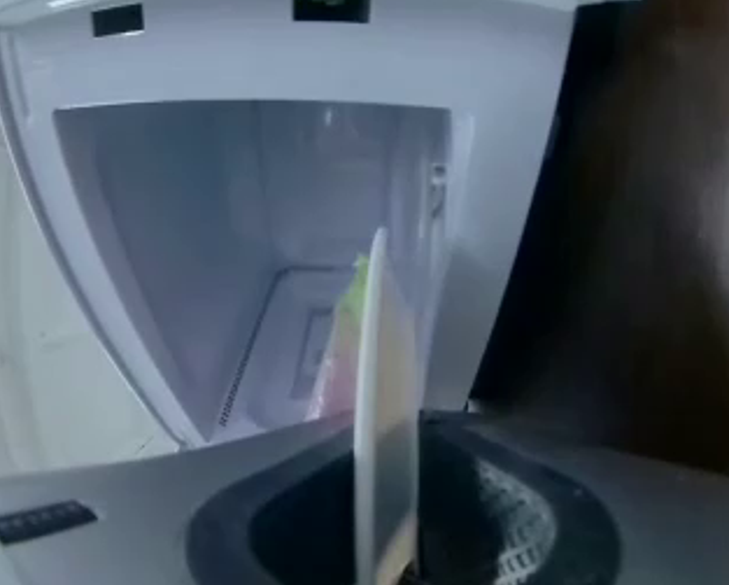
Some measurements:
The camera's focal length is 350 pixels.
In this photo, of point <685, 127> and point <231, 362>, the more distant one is point <231, 362>.
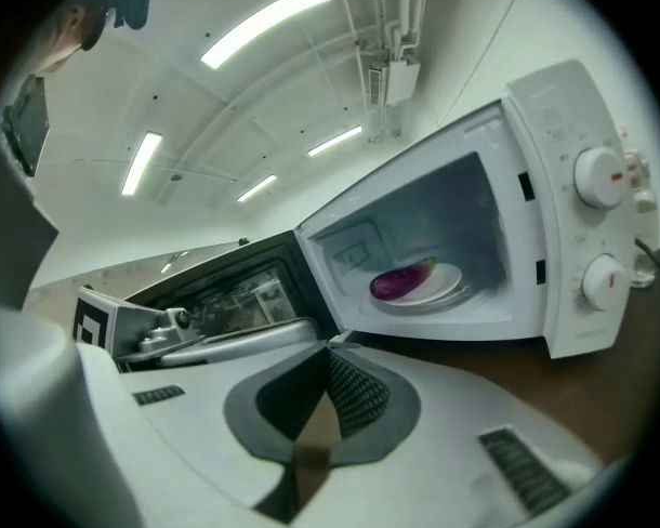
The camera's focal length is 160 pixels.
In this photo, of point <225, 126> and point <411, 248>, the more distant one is point <225, 126>.
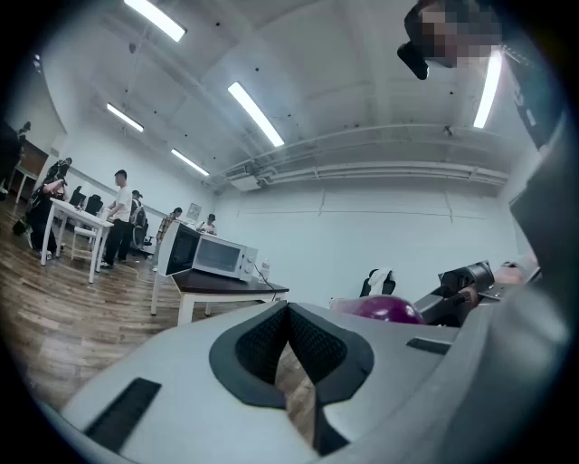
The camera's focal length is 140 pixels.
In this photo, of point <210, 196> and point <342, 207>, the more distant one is point <210, 196>.
